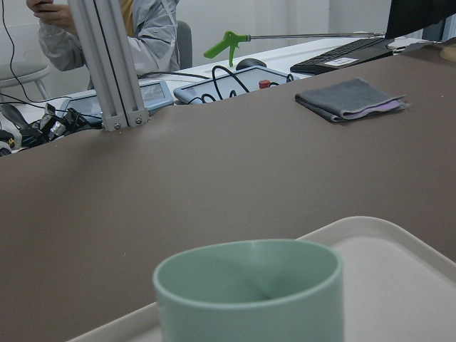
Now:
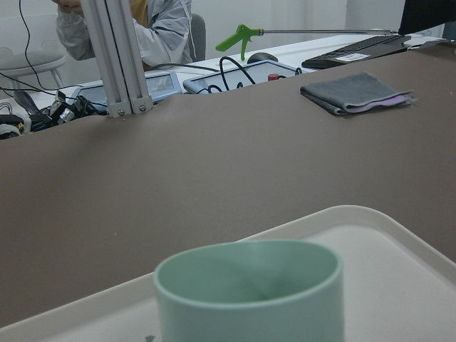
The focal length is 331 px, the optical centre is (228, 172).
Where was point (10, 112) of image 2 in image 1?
[0, 127]
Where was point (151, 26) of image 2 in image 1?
[137, 35]
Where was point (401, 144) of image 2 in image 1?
[400, 149]
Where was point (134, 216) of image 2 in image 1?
[141, 235]
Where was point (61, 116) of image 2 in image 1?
[52, 129]
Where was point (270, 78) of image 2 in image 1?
[261, 85]
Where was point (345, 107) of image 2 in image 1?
[342, 114]
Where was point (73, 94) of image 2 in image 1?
[62, 106]
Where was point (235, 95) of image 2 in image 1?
[231, 105]
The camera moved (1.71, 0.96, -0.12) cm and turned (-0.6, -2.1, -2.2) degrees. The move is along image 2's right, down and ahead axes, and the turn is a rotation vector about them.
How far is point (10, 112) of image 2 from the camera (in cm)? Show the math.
In image 1: (0, 127)
Lens distortion: small
Corrected for the turn = (0, 127) rotated by (0.6, 2.1, 2.2) degrees = (19, 116)
Disparity in x = 19 - 10 = 9 px, too small to triangulate
Depth ≈ 65.6 cm
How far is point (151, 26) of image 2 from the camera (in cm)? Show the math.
In image 1: (137, 35)
Lens distortion: small
Corrected for the turn = (137, 35) rotated by (0.6, 2.1, 2.2) degrees = (155, 29)
Disparity in x = 155 - 151 = 4 px, too small to triangulate
Depth ≈ 122.2 cm
